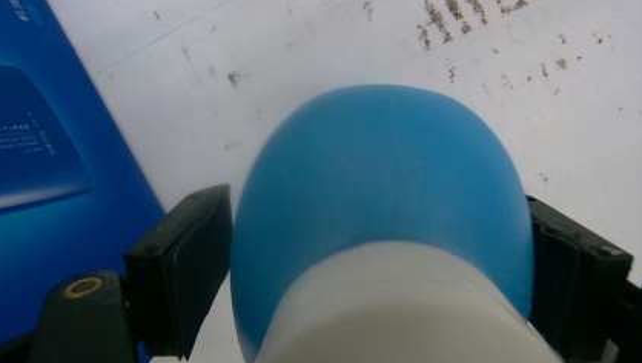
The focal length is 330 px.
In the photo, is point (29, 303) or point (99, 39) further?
point (99, 39)

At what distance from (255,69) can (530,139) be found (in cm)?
17.4

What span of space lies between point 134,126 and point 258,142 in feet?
0.270

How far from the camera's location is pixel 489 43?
192mm

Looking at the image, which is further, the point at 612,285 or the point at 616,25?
the point at 616,25

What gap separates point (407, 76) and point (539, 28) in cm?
7.8

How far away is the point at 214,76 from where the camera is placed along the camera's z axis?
0.207 m

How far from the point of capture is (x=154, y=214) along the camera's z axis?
21.7 centimetres

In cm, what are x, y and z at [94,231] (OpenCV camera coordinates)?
(-11.5, 2.5, 16.9)

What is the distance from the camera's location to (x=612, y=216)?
21.1cm

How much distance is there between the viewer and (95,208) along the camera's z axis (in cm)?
17.5

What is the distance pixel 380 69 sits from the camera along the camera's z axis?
20.0 centimetres

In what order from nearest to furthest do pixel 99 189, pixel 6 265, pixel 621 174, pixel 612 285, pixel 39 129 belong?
pixel 612 285 → pixel 6 265 → pixel 39 129 → pixel 99 189 → pixel 621 174

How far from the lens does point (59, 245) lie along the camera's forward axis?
0.149 meters

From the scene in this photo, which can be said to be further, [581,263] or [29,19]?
[29,19]

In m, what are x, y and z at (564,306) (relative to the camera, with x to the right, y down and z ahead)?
(0.053, 0.027, 0.072)

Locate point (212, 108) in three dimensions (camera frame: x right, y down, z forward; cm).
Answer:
(-6.9, -4.6, 21.1)

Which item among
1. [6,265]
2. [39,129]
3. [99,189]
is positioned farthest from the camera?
[99,189]

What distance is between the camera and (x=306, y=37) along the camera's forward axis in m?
0.198

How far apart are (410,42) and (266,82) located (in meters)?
0.089

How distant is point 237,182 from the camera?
0.726ft

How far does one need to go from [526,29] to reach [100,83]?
0.855 feet

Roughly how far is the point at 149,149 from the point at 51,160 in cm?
6.3
